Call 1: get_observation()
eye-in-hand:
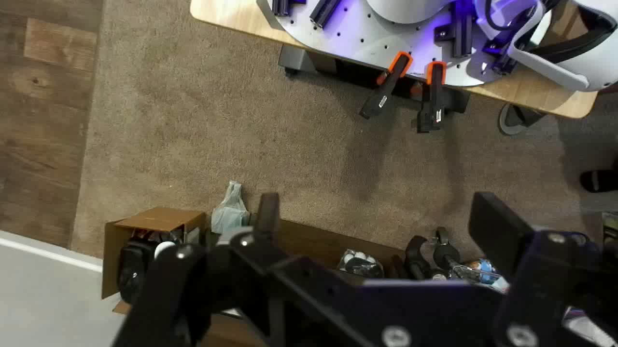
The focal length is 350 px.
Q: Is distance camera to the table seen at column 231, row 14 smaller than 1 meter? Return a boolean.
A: true
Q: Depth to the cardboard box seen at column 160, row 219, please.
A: ~1.41 meters
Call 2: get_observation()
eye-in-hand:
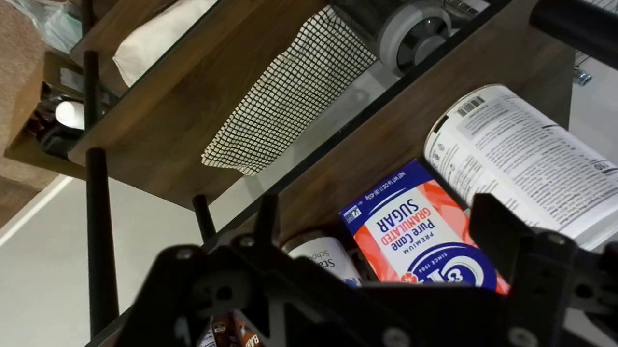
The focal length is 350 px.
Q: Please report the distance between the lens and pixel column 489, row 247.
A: ~0.15 meters
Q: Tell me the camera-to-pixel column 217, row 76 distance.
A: ~0.60 meters
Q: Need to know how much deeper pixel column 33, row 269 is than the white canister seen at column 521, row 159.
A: ~1.04 meters
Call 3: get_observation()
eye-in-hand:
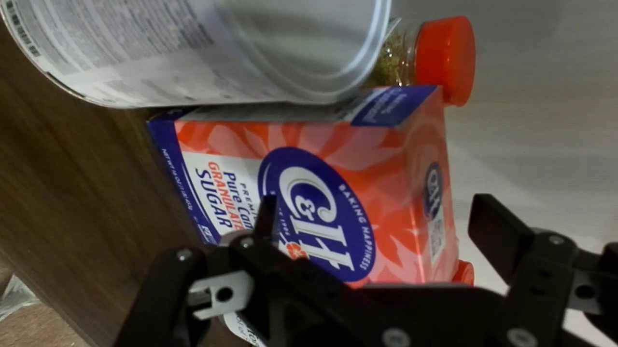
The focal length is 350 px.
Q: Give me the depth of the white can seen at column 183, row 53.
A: ~0.11 meters
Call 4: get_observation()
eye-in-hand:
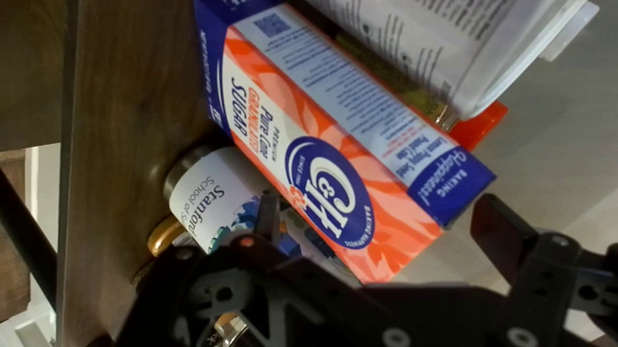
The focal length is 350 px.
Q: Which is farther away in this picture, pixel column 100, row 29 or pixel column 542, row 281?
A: pixel column 100, row 29
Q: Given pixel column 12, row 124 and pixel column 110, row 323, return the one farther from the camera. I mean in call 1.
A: pixel column 12, row 124
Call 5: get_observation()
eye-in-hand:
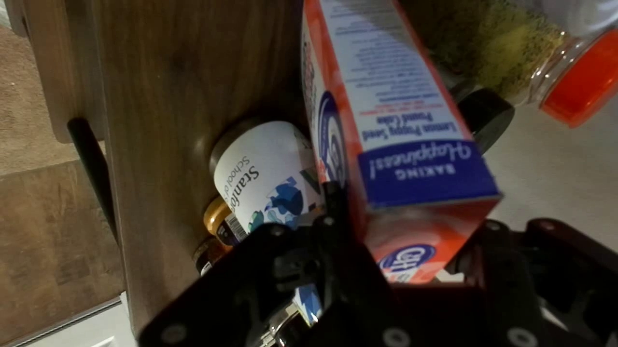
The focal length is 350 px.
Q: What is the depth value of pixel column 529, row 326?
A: ~0.07 meters
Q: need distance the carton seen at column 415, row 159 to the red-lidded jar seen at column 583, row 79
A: ~0.15 meters
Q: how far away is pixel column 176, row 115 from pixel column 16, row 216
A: ~1.68 meters
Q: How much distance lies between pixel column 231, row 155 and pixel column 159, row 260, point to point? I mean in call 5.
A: ~0.14 meters
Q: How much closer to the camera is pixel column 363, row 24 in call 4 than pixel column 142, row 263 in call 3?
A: 0.07 meters
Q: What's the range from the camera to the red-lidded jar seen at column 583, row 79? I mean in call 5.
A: ~0.19 meters
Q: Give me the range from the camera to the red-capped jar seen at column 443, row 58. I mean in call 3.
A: ~0.21 meters
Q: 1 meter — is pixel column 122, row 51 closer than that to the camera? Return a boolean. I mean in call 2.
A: true
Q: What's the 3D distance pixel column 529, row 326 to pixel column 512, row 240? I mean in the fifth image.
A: ~0.05 meters
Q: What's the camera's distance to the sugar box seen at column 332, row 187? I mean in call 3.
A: ~0.14 meters
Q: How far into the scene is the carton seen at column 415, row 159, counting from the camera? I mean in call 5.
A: ~0.11 meters
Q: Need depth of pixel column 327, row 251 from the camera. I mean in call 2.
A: ~0.35 meters
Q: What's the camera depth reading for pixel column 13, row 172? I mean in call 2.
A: ~1.33 meters
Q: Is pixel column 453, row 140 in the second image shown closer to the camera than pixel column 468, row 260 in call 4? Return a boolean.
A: true
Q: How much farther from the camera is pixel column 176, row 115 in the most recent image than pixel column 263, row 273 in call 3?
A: 0.12 meters
